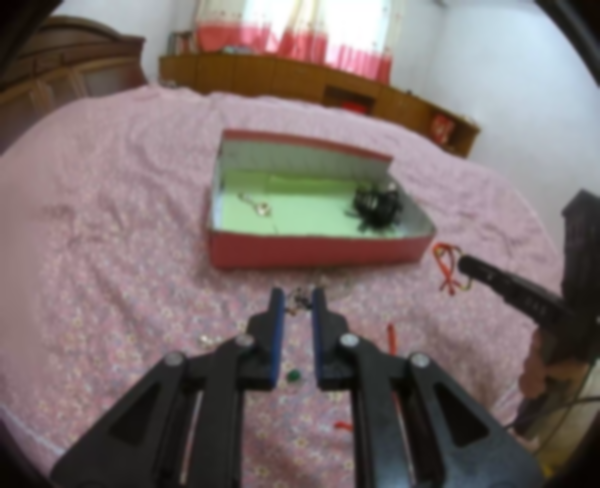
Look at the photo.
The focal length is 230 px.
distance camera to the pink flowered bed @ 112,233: 210 mm
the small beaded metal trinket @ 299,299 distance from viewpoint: 122 mm
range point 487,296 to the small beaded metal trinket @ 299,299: 321 mm
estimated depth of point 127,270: 184 mm
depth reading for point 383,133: 671 mm
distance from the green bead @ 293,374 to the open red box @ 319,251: 115 mm
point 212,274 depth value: 210 mm
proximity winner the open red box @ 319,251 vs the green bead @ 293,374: the green bead
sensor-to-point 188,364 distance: 62 mm
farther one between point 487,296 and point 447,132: point 447,132
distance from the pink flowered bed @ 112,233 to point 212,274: 145 mm
